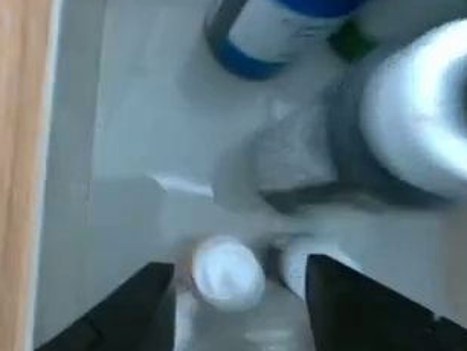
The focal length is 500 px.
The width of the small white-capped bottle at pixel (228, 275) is 19 mm.
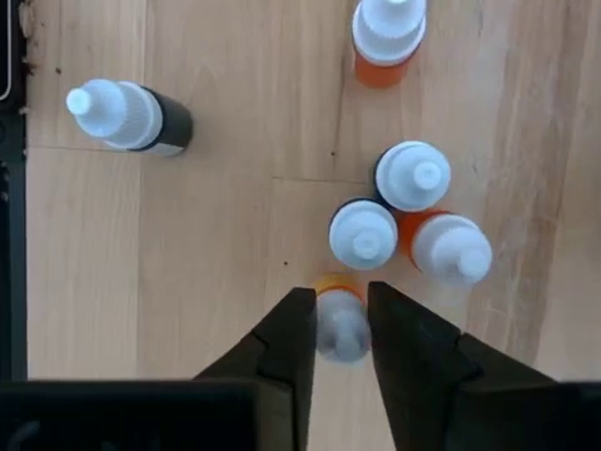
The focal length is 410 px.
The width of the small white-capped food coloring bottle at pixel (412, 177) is 18 mm.
